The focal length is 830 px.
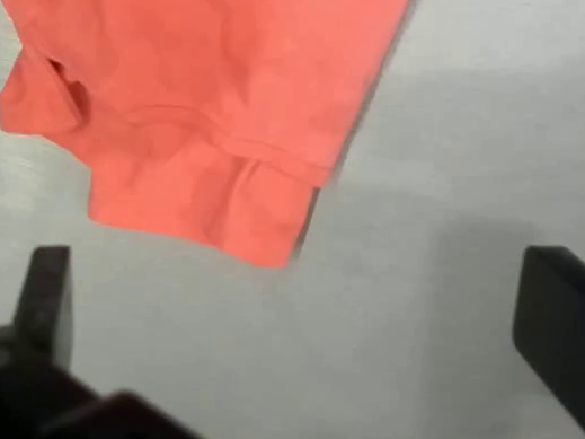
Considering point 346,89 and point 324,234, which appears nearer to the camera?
point 346,89

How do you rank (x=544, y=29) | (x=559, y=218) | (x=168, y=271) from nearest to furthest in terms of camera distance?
(x=544, y=29) < (x=559, y=218) < (x=168, y=271)

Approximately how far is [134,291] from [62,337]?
0.485m

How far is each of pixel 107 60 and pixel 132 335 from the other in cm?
23.2

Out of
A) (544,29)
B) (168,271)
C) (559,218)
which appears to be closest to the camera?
(544,29)

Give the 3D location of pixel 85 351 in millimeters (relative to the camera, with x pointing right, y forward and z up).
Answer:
(-164, 647, -106)

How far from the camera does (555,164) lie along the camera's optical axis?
0.525 m

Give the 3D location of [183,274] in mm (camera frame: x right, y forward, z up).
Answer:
(-79, 596, -40)

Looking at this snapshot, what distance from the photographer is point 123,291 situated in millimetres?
611

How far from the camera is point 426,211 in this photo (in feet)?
1.803

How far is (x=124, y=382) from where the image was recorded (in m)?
0.660

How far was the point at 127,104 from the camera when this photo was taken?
0.515m

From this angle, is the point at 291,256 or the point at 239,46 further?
the point at 291,256

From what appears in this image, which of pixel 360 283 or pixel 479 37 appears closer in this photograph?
pixel 479 37

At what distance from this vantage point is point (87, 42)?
49.2 centimetres

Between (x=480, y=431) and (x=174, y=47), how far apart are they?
358mm

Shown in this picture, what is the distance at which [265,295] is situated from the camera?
598 mm

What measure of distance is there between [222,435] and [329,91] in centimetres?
31.5

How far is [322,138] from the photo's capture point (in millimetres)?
514

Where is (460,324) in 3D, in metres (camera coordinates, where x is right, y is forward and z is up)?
(0.109, 0.594, -0.070)

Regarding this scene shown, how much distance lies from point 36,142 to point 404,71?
0.817 ft

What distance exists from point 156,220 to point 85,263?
0.079 meters

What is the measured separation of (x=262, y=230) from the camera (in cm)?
55.0
